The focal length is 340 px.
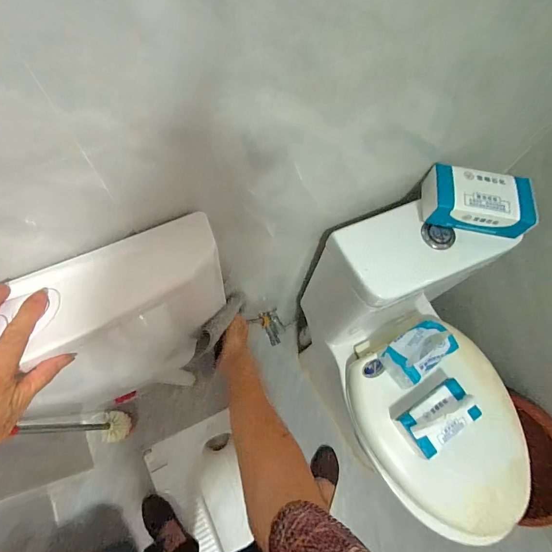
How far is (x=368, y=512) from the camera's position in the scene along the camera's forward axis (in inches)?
42.65

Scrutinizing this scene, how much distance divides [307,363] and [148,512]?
668mm

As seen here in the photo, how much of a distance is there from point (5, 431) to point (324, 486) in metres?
0.990

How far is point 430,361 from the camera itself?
75.5cm

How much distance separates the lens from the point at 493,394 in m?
0.790

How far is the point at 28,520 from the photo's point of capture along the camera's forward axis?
0.920m

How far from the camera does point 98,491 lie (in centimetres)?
100.7

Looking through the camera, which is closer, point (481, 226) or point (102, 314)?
point (102, 314)

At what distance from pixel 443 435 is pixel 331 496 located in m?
0.526

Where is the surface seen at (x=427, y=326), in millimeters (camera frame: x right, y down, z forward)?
(341, 115, 778)

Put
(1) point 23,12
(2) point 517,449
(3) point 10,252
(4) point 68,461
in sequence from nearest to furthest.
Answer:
1. (1) point 23,12
2. (3) point 10,252
3. (2) point 517,449
4. (4) point 68,461

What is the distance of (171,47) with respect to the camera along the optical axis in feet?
0.733

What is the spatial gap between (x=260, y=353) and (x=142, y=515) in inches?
23.96

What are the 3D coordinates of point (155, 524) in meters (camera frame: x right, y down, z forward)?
(-0.363, 0.746, 0.993)

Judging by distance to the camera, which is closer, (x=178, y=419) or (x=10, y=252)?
(x=10, y=252)

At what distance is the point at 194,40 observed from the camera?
0.227 meters

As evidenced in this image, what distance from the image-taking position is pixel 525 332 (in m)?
0.955

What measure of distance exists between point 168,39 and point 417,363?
28.18 inches

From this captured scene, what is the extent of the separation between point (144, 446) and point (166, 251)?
38.03 inches

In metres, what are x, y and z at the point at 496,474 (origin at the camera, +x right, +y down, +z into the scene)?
(0.489, 0.442, 0.758)

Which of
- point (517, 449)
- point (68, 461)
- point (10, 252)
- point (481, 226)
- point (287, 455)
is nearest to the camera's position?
point (10, 252)

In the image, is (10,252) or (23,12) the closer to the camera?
(23,12)

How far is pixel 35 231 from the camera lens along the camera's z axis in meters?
0.297
